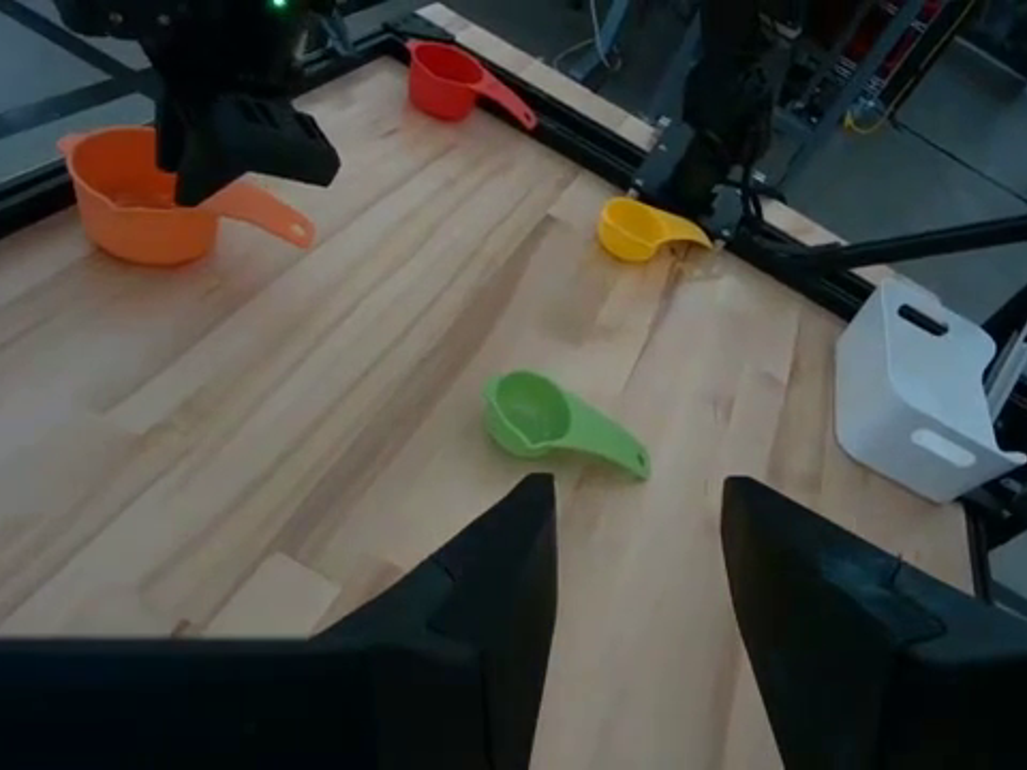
Operator: in the image, relative to the red cup, is the white basket @ (912, 351) left or right?
Robot: right
Operator: is the white basket @ (912, 351) too wide for a gripper opening of 9 cm?
Robot: yes
Operator: Up or down in the image: which way must the white basket @ (912, 351) move to reach the red cup?
Robot: up
